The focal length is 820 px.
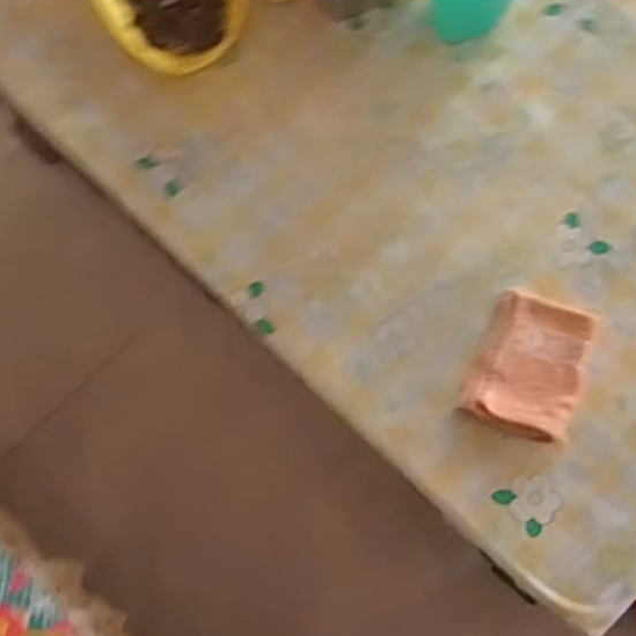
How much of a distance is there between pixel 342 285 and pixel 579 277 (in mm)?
284

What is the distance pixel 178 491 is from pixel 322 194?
2.060ft

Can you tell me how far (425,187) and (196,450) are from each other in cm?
64.8

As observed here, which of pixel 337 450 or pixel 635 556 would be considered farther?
pixel 337 450

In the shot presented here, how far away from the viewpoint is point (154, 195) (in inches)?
42.10

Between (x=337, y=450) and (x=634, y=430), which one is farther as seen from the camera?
(x=337, y=450)

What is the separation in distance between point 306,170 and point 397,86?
168 mm

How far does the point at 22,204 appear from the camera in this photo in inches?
64.61

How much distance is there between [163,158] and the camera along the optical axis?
1.091 meters

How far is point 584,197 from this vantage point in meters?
1.015

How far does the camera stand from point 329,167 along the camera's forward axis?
1.073 metres

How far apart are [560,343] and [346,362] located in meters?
0.249

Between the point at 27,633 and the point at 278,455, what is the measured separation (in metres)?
0.526

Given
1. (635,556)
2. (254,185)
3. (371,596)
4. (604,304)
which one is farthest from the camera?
(371,596)

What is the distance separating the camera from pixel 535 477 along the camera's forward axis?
0.891m

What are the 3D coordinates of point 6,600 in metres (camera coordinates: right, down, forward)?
(-0.369, 0.340, 0.986)

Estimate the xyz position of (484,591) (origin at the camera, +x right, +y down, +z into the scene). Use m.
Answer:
(0.274, 0.450, 1.277)

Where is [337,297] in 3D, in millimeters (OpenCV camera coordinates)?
(27, -20, 1000)

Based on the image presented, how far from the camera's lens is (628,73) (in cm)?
108.5

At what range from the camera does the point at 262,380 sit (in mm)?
1407

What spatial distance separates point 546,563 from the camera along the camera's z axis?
2.754ft

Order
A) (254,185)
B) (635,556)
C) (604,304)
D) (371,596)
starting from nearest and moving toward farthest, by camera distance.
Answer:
(635,556) < (604,304) < (254,185) < (371,596)
